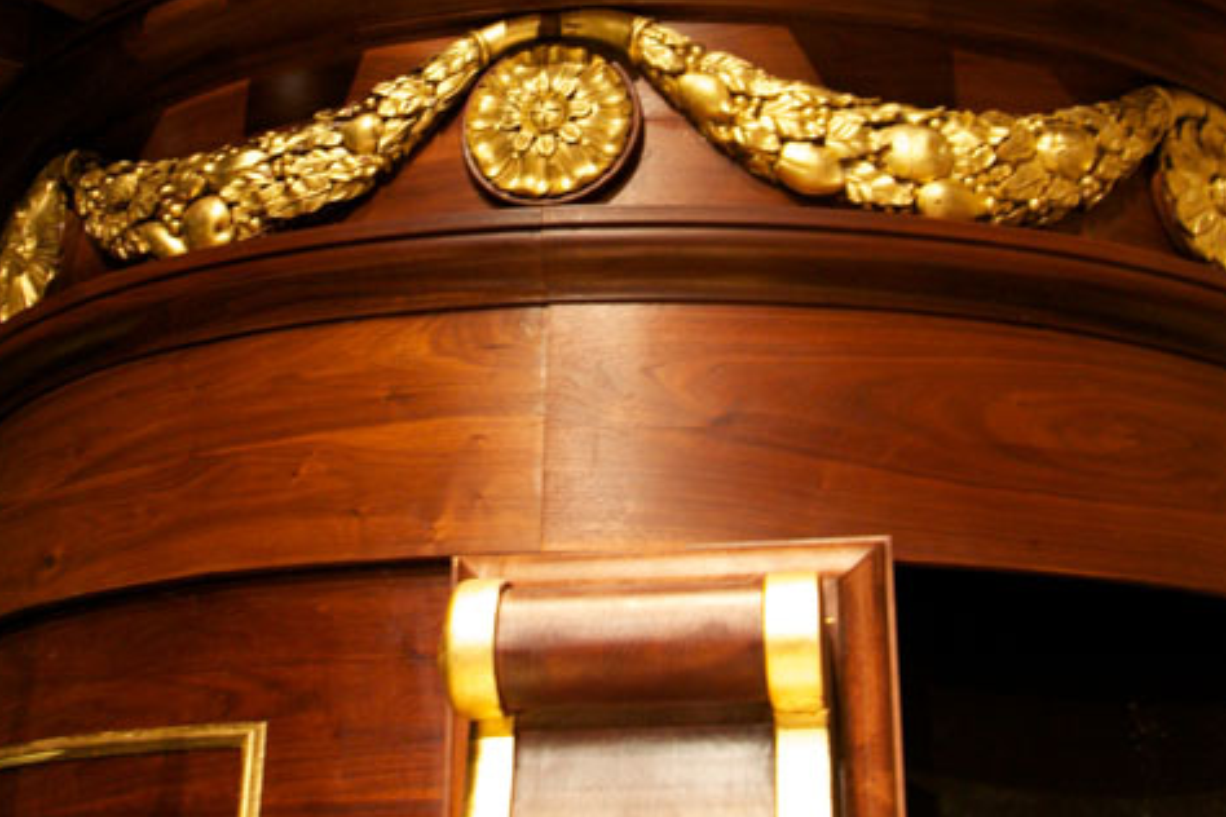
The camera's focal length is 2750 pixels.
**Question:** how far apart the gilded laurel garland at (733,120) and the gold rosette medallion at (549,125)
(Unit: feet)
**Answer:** 0.5 ft

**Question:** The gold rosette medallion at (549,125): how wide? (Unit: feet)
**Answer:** 0.5 ft

